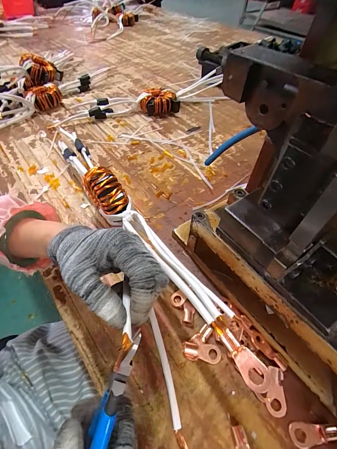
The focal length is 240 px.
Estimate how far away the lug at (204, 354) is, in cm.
27.4
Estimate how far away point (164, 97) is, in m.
0.607
